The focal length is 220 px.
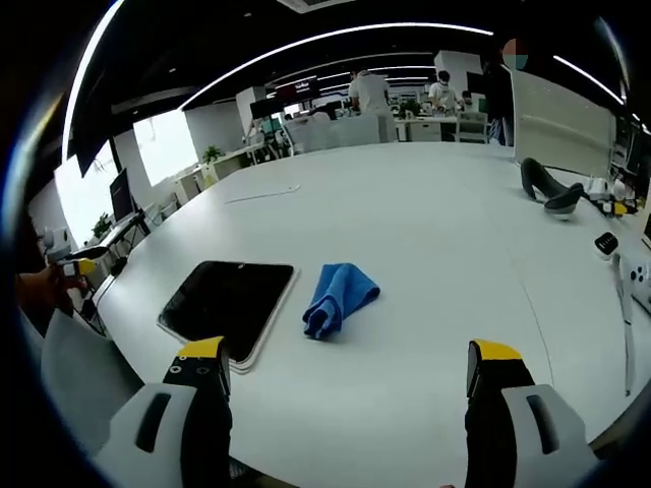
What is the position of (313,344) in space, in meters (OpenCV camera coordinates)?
(-0.022, 0.096, 0.197)

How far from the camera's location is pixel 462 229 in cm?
30.1

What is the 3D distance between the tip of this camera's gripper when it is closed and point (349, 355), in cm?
7.0

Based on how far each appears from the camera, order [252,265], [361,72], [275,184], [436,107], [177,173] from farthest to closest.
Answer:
[177,173]
[436,107]
[361,72]
[275,184]
[252,265]

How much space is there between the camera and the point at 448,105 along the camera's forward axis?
2.764 m

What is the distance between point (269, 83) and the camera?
167.18 inches

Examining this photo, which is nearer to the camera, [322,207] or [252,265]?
[252,265]

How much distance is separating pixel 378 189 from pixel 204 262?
0.404 meters

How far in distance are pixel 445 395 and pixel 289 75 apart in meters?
6.093

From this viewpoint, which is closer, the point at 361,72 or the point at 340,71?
the point at 361,72

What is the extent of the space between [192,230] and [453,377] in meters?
0.651

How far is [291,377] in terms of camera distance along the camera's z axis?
0.555ft

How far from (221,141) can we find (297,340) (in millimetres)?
6027

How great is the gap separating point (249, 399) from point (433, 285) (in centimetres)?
23.1

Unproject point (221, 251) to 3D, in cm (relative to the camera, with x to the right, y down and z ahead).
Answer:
(-22.4, 0.7, 37.7)

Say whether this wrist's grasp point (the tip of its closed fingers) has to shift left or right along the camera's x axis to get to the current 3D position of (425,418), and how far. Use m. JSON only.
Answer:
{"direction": "right", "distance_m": 0.060}

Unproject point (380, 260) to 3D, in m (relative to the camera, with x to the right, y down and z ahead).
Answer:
(0.060, 0.017, 0.279)

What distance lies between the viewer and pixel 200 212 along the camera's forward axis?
0.621 m

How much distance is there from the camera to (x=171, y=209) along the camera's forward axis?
3768 mm

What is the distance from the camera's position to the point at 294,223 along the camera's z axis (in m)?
0.411

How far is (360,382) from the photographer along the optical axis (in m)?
0.157

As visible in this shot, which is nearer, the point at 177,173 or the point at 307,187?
the point at 307,187

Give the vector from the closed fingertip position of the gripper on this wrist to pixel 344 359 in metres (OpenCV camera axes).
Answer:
(-0.003, 0.048, 0.051)

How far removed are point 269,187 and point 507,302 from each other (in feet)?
2.222

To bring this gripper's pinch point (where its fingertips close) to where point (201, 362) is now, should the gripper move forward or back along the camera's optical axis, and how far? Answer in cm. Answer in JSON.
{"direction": "back", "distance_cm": 5.4}

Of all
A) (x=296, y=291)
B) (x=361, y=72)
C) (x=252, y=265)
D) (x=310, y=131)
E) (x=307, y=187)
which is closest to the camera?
(x=296, y=291)

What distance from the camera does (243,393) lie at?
6.15 inches
